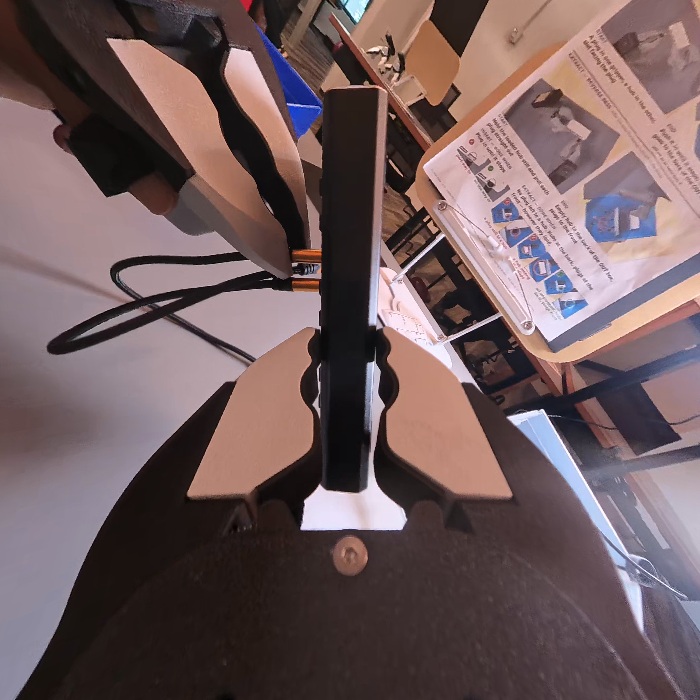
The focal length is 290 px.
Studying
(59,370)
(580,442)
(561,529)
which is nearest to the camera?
(561,529)

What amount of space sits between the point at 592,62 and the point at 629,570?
0.59 metres

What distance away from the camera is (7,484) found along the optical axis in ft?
0.43

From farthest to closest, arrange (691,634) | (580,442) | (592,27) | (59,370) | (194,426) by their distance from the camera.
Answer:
(691,634) → (580,442) → (592,27) → (59,370) → (194,426)

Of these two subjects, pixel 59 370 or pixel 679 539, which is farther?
pixel 679 539

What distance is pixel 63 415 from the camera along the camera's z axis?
15.6 centimetres

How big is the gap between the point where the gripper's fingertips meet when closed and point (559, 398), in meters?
1.60

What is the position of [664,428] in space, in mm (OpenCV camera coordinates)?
(1977, 497, 1849)

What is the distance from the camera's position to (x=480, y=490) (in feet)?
0.21

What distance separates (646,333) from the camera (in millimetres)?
2037

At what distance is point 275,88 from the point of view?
5.63 inches

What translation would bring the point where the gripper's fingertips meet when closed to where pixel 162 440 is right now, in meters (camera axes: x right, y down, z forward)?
(-0.115, 0.064, 0.037)

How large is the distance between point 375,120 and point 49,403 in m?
0.21

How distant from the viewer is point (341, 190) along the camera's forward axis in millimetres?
110

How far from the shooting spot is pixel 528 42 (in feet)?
11.33

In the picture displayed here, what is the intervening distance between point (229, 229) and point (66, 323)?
138 millimetres

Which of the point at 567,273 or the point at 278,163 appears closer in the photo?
the point at 278,163

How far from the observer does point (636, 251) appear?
34.9cm

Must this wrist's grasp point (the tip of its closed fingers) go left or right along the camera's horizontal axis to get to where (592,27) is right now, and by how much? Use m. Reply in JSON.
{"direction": "right", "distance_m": 0.271}

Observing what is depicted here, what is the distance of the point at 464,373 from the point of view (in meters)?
0.59

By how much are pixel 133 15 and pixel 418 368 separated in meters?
0.15

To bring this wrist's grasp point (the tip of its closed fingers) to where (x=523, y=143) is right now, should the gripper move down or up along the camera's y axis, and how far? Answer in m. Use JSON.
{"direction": "up", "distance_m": 0.245}

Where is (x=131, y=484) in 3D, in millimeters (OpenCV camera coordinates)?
(-48, 30, 65)

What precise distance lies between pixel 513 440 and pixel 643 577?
1.541 ft

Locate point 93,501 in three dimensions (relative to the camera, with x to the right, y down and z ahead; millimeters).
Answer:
(-129, 76, 148)

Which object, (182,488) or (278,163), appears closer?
(182,488)

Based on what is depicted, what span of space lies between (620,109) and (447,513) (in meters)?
0.50
